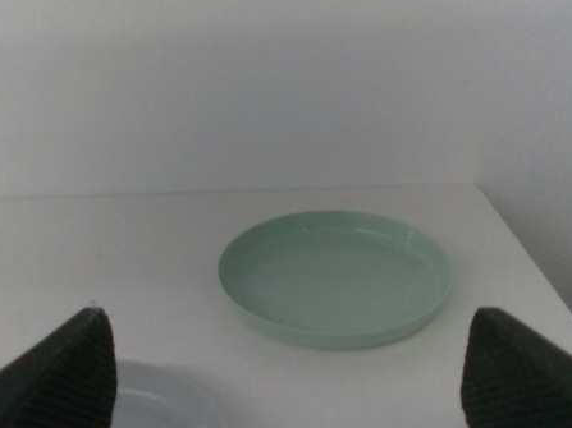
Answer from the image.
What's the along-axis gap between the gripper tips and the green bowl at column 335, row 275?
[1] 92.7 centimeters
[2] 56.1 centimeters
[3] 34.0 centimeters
[3]
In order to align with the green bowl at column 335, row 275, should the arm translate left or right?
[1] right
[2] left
[1]
